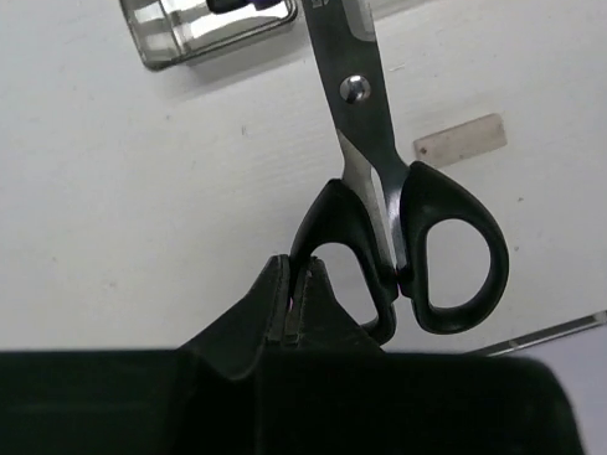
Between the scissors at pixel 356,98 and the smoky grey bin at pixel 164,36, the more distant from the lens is the smoky grey bin.
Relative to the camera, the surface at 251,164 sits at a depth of 32 cm.
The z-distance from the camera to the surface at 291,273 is 13 cm.
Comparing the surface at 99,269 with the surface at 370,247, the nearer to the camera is the surface at 370,247.
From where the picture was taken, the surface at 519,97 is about 30 cm away.
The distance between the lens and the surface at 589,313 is 34 cm.
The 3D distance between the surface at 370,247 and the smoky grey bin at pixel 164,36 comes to 19 cm.
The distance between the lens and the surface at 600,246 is 33 cm.
